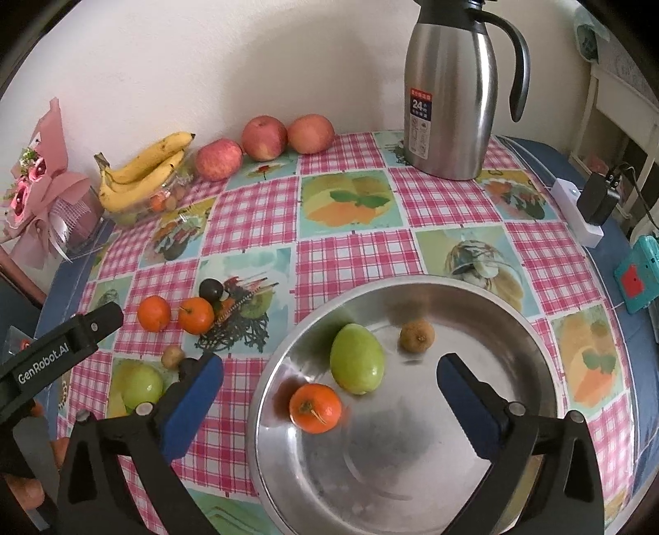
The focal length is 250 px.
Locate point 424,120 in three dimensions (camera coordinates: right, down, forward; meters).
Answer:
(0.118, -0.202, 0.249)

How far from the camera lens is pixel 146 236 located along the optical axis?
0.33 meters

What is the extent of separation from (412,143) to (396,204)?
0.352ft

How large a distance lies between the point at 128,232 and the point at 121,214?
0.139 feet

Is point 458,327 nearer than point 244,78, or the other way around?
point 458,327

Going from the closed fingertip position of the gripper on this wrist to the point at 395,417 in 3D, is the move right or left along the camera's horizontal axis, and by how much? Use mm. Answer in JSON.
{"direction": "right", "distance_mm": 49}

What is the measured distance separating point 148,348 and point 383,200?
0.32 metres

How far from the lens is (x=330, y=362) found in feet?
0.58

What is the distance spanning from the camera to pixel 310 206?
0.29m

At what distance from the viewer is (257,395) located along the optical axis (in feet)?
0.52

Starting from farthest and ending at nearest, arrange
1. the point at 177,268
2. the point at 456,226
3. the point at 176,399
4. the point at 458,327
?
the point at 177,268
the point at 456,226
the point at 458,327
the point at 176,399

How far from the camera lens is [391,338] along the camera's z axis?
19.8 centimetres

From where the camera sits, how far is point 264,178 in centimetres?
34.8

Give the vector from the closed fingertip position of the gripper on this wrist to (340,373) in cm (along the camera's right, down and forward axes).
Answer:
(0.7, 2.5, 3.6)

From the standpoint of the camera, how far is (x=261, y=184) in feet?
1.10

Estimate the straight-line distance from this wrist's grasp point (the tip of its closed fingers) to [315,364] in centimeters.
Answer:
6.7

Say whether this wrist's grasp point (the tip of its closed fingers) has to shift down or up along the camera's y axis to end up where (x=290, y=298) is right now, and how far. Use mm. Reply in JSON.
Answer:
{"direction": "up", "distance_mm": 22}

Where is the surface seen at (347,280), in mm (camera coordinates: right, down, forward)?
(18, -3, 235)

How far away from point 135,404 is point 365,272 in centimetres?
26.0

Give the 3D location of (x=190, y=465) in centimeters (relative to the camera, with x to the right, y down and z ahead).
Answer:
(-12.3, 16.3, 15.5)

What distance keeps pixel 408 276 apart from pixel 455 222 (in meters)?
0.12

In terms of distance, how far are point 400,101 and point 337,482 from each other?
1.714 feet

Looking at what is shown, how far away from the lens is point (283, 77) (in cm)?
30.5

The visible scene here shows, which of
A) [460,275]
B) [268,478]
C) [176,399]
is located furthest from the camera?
[460,275]

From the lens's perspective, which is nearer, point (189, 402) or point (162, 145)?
point (189, 402)

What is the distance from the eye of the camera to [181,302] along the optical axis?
252mm
